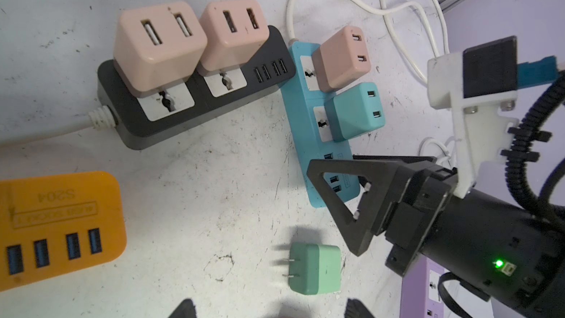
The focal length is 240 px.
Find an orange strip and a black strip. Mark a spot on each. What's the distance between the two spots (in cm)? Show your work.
Orange strip: at (45, 224), depth ≈ 12.4 cm
Black strip: at (174, 127), depth ≈ 17.0 cm
Difference in the image plane ≈ 7.2 cm
Depth difference = 17.0 − 12.4 = 4.6 cm
Distance = √(difference in the image plane² + depth difference²) = √(7.2² + 4.6²) = 8.5 cm
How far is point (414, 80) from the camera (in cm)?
44.5
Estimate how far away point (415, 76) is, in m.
0.447
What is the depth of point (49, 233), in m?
0.125
